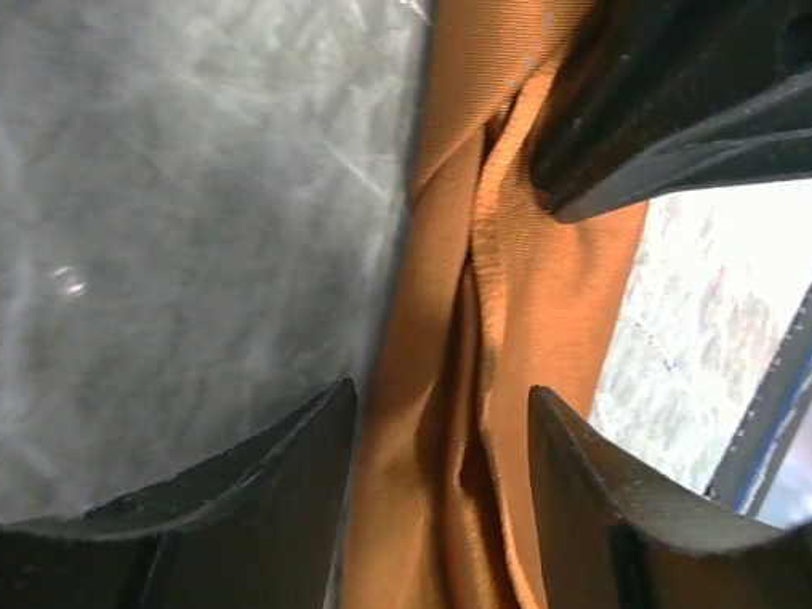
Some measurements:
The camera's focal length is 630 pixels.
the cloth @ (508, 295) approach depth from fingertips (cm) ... 2.9
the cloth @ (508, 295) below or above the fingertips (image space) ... above
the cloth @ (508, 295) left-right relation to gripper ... right
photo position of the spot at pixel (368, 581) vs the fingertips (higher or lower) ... lower
